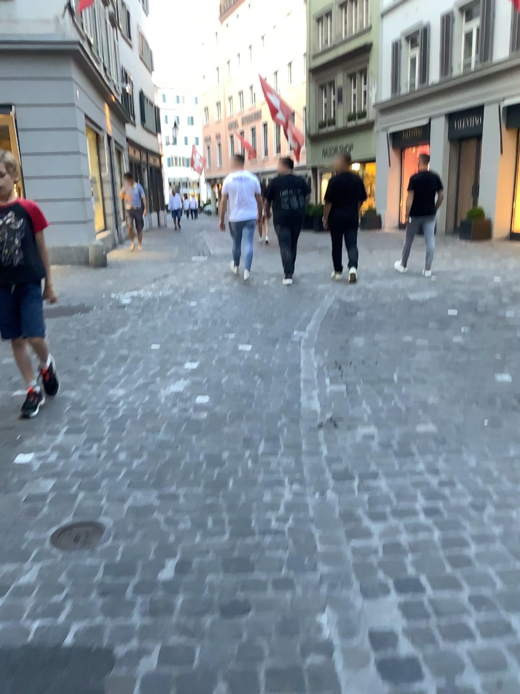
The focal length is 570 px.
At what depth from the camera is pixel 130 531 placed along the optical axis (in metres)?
2.10

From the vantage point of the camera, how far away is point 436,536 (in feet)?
6.72

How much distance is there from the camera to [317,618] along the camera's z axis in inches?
65.9

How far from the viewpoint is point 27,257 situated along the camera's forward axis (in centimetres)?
312

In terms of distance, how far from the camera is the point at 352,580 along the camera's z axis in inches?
72.6

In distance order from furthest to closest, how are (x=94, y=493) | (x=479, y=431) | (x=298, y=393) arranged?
1. (x=298, y=393)
2. (x=479, y=431)
3. (x=94, y=493)

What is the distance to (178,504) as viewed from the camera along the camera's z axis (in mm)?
2295

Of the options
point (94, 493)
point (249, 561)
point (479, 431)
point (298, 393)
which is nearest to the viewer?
point (249, 561)

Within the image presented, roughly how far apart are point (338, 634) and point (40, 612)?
0.87 metres

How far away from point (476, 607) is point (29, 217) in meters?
2.79

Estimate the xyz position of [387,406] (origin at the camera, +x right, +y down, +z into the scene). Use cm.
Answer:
(75, 39, 336)

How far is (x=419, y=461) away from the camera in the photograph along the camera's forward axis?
8.66 feet

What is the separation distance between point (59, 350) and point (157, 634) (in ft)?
11.1

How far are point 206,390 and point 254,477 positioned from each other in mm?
1236

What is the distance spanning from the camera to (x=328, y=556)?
1.97m

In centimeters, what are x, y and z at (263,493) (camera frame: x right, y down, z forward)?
(2, 64, 239)

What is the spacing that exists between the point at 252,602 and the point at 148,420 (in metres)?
1.60

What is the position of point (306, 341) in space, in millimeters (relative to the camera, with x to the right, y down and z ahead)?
(405, 19, 4934)

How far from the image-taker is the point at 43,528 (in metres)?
2.13

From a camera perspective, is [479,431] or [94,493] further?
[479,431]

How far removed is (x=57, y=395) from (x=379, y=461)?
2.04 metres
